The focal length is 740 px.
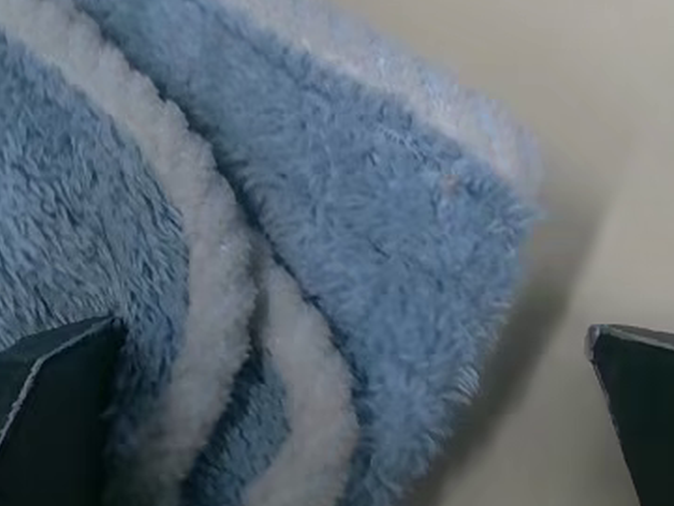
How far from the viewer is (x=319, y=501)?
3.18 inches

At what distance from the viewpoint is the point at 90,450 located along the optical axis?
0.079 meters

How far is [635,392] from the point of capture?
0.087 metres

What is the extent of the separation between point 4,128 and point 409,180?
55mm

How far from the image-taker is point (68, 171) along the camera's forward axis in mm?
97

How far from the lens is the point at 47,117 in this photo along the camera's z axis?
0.100m

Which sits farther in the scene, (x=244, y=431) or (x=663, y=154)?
(x=663, y=154)

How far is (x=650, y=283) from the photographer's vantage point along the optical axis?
0.110 meters

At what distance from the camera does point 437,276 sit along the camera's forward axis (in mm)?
91

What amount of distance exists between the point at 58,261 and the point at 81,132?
0.019 metres

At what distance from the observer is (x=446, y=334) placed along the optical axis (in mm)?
87

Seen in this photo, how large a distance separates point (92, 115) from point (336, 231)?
0.122 feet

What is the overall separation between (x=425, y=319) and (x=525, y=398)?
2.5cm

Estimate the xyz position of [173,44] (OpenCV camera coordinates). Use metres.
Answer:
(-0.024, -0.030, 0.107)

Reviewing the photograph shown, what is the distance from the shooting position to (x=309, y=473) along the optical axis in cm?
8.2

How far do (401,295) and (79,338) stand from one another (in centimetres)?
3.8

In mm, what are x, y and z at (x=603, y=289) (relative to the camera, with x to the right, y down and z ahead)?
(39, 5, 110)

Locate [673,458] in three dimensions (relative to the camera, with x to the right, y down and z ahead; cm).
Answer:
(3.7, 2.3, 8.3)

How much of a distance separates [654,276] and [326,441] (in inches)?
2.27

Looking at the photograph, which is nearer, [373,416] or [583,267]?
[373,416]
